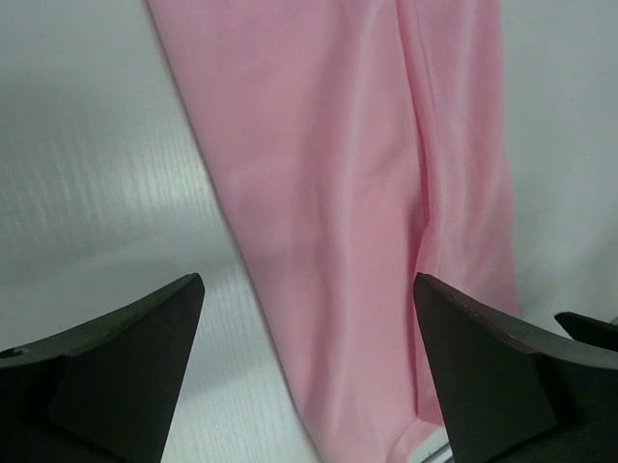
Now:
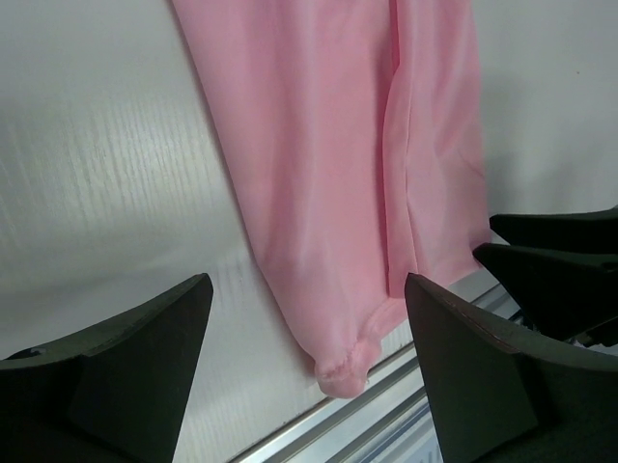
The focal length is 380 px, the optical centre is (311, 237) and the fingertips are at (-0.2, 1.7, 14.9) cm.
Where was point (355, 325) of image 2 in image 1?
[384, 450]
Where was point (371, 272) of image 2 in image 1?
[401, 399]
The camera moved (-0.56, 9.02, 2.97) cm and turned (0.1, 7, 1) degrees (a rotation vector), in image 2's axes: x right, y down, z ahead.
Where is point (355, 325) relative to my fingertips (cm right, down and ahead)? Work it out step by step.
Match in image 1: (384, 450)
Lens distortion: small
Without the rotation = (384, 450) rotated by (-0.1, -7, -1) degrees = (340, 447)
Parallax in y = 447 - 325 = 122 px
Pixels from centre = 447 - 237 = 210 px
Depth = (focal length * move down - pixels from centre * move ahead) / parallax = (380 * 9.02 - 210 * 2.97) / 122 = (3427.6 - 623.7) / 122 = 2803.9 / 122 = 23.0 cm
Right of the camera = (x - centre x) * depth / focal length = (355 - 311) * 23.0 / 380 = 2.7 cm
Down from the camera = (y - centre y) * depth / focal length = (325 - 237) * 23.0 / 380 = 5.3 cm
Offset = (right, down, depth) - fingertips = (2.7, 5.3, 23.0) - (-0.2, 1.7, 14.9) = (2.9, 3.6, 8.1) cm
Would closing now pinch that exact spot? no
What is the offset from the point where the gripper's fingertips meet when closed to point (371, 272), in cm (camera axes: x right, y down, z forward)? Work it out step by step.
Match in image 1: (401, 399)
Lens distortion: small
Without the rotation = (401, 399) rotated by (-0.1, -7, -1) degrees = (356, 395)
Parallax in y = 395 - 272 = 123 px
Pixels from centre = 395 - 237 = 158 px
Depth = (focal length * move down - pixels from centre * move ahead) / parallax = (380 * 9.02 - 158 * 2.97) / 123 = (3427.6 - 469.26) / 123 = 2958.34 / 123 = 24.1 cm
Right of the camera = (x - centre x) * depth / focal length = (371 - 311) * 24.1 / 380 = 3.8 cm
Down from the camera = (y - centre y) * depth / focal length = (272 - 237) * 24.1 / 380 = 2.2 cm
Offset = (right, down, depth) - fingertips = (3.8, 2.2, 24.1) - (-0.2, 1.7, 14.9) = (4.0, 0.5, 9.2) cm
Would closing now pinch that exact spot? no
